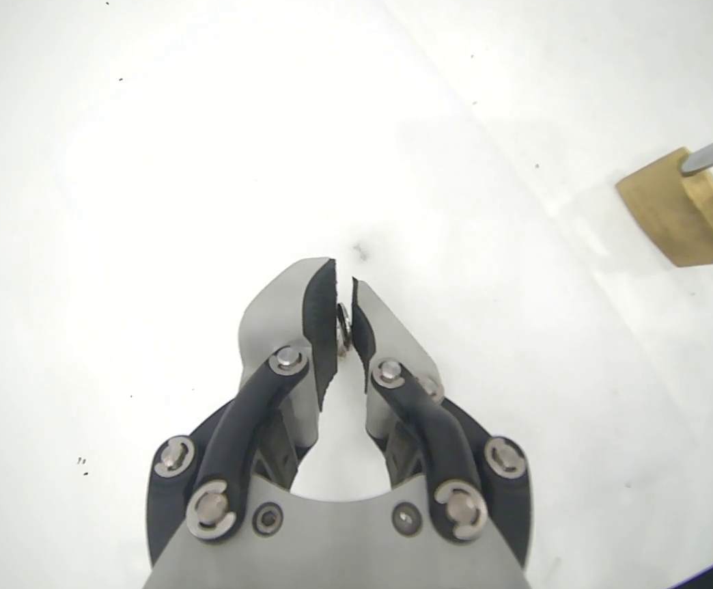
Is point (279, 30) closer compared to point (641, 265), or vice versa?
point (641, 265)

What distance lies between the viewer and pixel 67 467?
18.5 centimetres

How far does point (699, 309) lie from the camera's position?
0.14m

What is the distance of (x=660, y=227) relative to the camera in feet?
0.42

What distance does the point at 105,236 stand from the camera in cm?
18.0

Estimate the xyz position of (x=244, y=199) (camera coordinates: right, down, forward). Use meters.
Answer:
(-0.058, -0.049, 0.168)

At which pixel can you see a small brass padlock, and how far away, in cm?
[679, 215], 11.7 cm

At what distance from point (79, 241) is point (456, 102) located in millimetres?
222

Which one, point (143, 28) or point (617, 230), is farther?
point (143, 28)

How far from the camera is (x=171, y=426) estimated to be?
0.567 ft

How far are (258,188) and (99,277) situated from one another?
0.359ft

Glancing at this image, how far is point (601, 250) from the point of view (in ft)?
0.47

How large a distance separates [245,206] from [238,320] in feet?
0.20

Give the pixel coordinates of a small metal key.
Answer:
(344, 328)

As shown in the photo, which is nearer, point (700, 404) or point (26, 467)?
point (700, 404)

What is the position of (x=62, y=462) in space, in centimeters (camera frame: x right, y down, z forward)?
(-18.1, 10.4, 18.5)

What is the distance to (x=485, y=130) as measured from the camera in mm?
150

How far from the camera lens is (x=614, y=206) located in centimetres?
14.1
